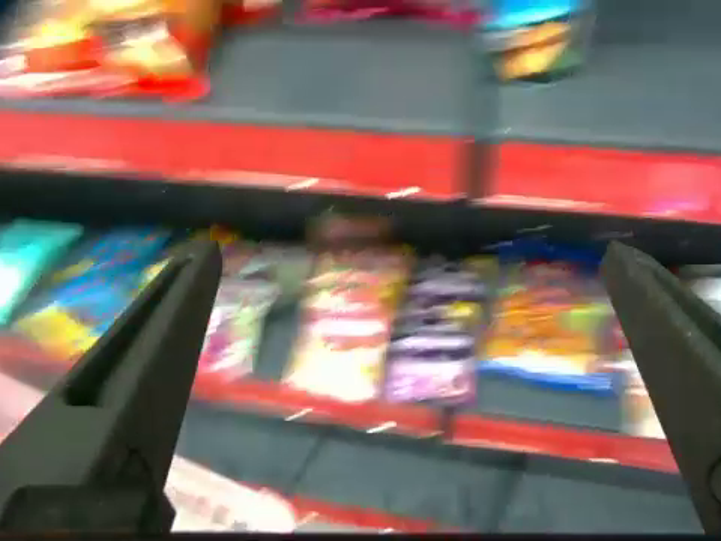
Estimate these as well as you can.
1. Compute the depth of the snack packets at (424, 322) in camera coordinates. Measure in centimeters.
69.7 cm
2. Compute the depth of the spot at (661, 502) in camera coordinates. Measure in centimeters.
91.6 cm
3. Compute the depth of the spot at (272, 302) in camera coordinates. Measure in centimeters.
71.5 cm
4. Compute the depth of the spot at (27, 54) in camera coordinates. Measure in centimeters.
41.0 cm
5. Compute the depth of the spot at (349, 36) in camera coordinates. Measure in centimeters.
44.7 cm
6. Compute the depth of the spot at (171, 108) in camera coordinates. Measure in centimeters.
38.2 cm
